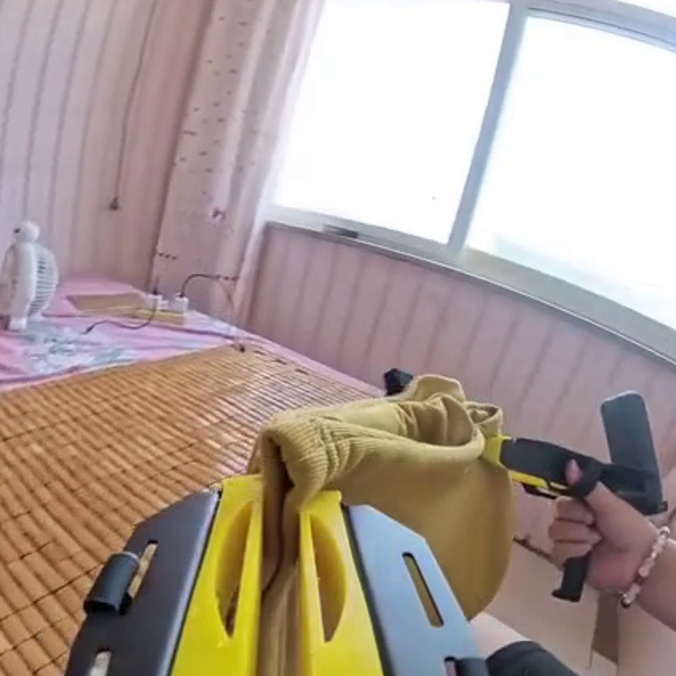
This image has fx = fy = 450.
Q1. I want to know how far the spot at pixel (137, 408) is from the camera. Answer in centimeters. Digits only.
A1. 91.5

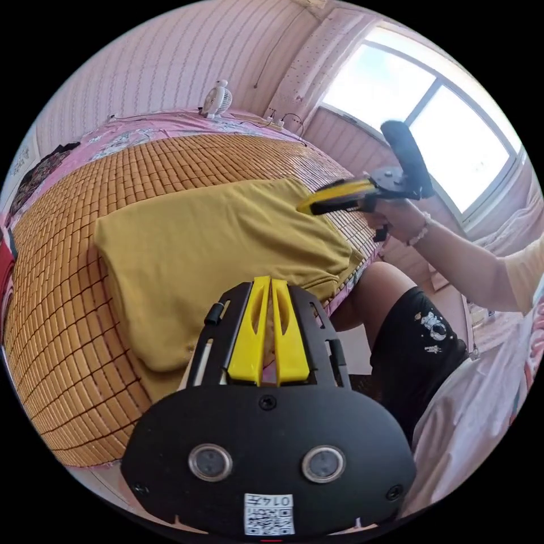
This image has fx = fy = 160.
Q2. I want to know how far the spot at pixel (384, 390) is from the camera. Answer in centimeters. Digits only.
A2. 24.5

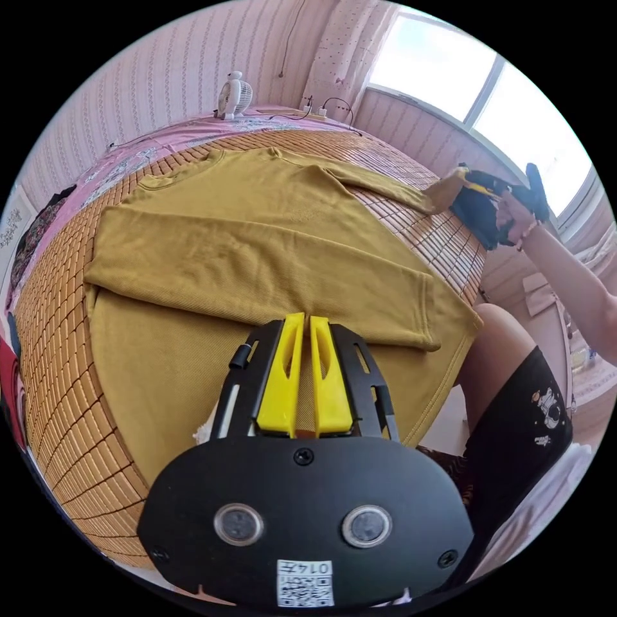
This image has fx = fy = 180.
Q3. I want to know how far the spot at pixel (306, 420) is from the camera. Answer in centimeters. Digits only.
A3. 15.8

